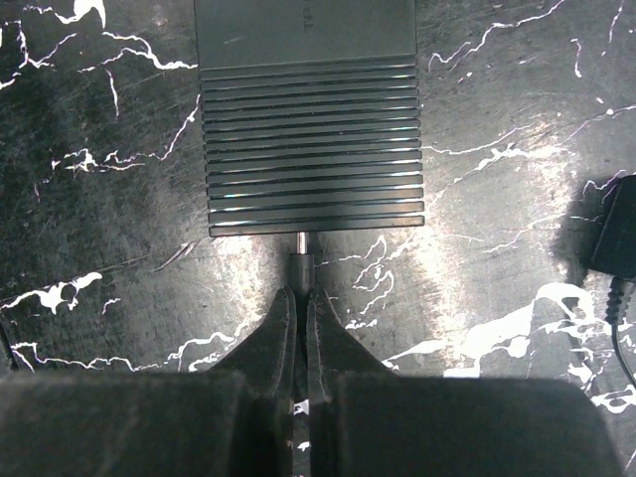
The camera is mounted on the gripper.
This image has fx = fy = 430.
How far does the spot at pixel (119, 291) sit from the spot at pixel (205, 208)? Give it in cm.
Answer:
approx. 4.6 centimeters
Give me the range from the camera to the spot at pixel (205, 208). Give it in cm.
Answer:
approx. 15.8 centimeters
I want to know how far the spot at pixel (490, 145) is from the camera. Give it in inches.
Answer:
approx. 6.1 inches
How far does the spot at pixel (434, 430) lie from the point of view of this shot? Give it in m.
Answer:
approx. 0.031 meters
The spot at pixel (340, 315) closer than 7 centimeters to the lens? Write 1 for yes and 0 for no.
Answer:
0
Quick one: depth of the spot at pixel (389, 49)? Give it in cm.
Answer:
approx. 12.6 centimeters
